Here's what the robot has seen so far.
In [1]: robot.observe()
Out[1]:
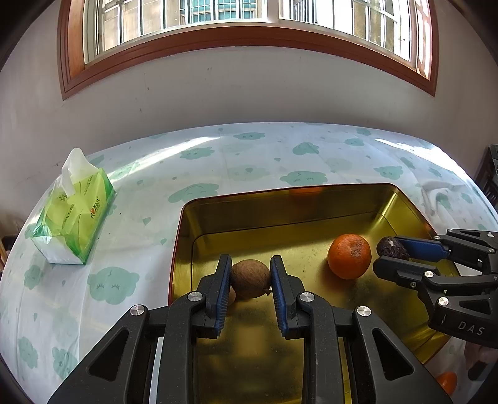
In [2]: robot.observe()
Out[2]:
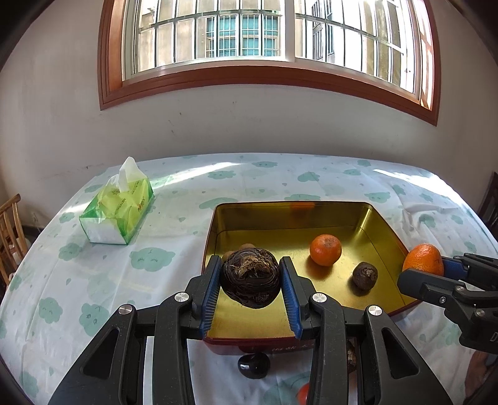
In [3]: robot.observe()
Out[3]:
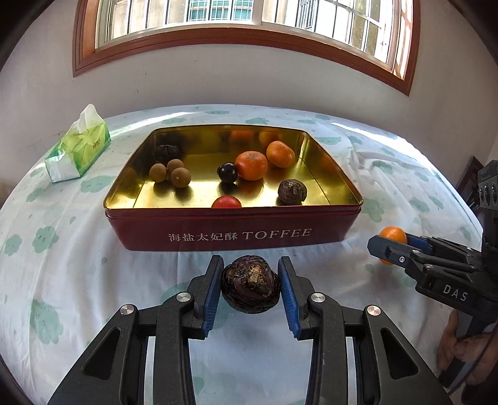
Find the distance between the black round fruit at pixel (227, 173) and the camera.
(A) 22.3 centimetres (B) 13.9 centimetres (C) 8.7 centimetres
(A)
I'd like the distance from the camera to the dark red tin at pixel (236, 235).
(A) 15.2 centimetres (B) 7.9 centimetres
(A)
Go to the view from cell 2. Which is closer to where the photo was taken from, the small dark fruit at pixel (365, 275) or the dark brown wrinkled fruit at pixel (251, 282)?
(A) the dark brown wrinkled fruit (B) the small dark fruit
(A)
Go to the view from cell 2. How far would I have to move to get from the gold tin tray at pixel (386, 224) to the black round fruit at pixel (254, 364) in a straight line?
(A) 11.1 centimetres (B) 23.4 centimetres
(B)
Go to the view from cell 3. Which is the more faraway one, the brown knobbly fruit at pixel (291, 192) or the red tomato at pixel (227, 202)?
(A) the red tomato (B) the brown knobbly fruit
(B)
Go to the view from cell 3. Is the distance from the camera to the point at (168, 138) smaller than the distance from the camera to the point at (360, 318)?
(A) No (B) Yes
(A)
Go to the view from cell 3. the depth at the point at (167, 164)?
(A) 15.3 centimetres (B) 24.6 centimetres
(B)
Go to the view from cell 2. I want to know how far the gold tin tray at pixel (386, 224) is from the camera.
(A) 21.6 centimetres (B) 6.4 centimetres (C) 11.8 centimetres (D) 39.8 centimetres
(A)
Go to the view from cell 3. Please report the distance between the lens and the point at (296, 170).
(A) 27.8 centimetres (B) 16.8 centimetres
(A)
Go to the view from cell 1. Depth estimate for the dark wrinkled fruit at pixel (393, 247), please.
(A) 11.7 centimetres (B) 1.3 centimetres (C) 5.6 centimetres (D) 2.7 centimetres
(A)
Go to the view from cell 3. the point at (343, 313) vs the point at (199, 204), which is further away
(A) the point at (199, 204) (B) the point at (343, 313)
(A)
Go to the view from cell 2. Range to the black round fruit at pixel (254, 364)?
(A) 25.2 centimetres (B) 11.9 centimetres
(B)
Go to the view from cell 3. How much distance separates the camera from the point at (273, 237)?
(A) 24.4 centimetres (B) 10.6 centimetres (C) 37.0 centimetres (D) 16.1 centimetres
(D)
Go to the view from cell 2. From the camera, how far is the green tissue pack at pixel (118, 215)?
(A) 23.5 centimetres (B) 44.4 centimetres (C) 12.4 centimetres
(A)
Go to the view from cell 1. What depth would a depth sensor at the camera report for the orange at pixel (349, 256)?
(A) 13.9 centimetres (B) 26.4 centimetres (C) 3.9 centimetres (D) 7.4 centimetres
(A)
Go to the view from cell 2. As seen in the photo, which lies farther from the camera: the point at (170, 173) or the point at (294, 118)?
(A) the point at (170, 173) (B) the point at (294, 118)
(B)
